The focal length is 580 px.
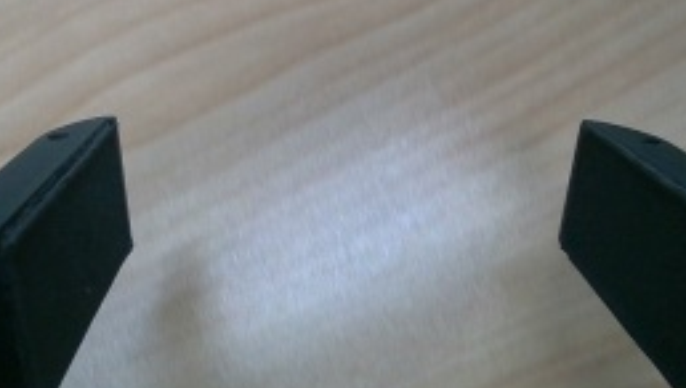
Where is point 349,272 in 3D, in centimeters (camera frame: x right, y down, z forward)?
(0.1, 1.6, 11.9)

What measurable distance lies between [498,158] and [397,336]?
0.150 ft

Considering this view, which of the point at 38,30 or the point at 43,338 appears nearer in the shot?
the point at 43,338

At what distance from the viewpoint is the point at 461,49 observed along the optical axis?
0.142m

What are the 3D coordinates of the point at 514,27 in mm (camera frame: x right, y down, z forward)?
(42, -41, 144)

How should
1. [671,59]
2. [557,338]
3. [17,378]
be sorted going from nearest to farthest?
[17,378], [557,338], [671,59]

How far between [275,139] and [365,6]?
0.146 ft

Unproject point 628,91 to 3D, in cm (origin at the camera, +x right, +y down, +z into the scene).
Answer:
(6.7, -2.4, 13.7)

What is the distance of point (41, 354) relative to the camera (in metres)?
0.073

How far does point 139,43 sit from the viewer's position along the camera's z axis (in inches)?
5.57

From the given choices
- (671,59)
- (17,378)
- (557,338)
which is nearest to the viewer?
(17,378)

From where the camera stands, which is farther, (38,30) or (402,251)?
(38,30)

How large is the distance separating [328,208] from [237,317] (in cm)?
2.9

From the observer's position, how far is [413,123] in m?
0.133

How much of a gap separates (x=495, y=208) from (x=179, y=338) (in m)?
0.070

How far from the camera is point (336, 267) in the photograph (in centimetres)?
11.9

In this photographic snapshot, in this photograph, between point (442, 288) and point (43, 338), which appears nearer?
point (43, 338)

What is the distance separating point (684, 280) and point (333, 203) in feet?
0.219

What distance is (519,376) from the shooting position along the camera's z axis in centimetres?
11.1

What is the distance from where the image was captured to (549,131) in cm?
13.2

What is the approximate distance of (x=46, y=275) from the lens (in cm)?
7.4

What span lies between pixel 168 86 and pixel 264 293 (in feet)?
0.186

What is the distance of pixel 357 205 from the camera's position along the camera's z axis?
4.91 inches
